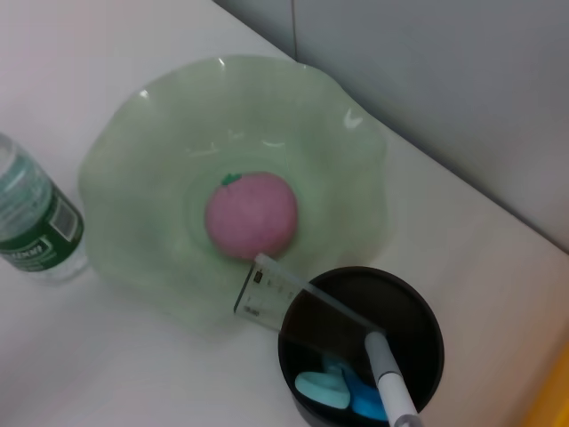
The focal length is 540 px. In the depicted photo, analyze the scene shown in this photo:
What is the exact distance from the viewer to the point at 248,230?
36.0cm

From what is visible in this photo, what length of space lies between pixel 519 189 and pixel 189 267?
248 millimetres

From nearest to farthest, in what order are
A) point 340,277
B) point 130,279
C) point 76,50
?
point 340,277, point 130,279, point 76,50

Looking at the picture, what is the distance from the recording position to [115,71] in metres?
0.497

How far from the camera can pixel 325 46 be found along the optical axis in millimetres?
460

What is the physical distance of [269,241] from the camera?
0.364m

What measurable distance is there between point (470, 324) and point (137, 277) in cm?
23.0

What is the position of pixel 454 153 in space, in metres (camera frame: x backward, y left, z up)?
(-0.423, -0.129, 0.048)

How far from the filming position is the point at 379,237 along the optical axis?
0.393 metres

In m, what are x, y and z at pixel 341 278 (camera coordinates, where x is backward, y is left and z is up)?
(-0.291, -0.028, -0.035)

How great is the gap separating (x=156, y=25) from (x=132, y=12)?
32 millimetres

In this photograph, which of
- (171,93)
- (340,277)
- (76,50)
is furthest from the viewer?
(76,50)

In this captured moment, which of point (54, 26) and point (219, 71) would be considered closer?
point (219, 71)

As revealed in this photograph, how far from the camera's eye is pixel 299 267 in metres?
0.397

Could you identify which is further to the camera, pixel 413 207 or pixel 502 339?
pixel 413 207

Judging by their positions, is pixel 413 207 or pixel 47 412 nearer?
pixel 47 412

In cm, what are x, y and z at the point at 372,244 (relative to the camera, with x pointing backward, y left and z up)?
(-39.4, -6.0, -2.2)

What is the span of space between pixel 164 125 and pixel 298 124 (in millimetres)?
104

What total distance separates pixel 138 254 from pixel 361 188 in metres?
0.166

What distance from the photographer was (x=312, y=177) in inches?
16.82

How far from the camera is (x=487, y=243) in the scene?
0.402 metres

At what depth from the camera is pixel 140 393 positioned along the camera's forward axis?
365 millimetres

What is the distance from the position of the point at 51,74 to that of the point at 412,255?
14.29 inches
